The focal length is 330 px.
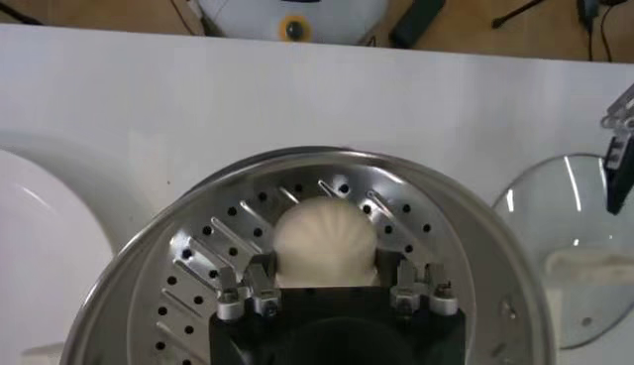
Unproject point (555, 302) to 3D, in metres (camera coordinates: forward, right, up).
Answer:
(0.240, 0.176, -0.084)

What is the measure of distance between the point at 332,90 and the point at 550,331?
12.03 inches

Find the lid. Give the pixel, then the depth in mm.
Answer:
[555,228], 462 mm

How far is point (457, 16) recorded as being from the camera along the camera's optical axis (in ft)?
3.840

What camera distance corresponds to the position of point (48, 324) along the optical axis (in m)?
0.365

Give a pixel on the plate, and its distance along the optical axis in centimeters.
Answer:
(40, 228), 34.9 centimeters

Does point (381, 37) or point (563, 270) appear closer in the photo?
point (563, 270)

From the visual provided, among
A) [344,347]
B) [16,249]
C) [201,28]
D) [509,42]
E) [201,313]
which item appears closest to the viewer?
[344,347]

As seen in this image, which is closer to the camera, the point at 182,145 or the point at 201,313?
the point at 201,313

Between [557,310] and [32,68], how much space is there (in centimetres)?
52.8

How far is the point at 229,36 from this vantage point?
0.832 meters

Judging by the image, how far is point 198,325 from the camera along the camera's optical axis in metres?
0.249

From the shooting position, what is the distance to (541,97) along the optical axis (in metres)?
0.433

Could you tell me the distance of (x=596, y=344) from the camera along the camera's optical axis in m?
0.508

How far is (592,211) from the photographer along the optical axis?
0.469m

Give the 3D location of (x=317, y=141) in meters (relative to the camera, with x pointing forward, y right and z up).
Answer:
(0.393, -0.002, 0.056)

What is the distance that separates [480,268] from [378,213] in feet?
0.289

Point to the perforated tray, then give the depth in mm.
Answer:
[199,258], 242 mm

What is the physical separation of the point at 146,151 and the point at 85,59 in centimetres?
11.1

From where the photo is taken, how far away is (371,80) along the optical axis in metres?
0.393
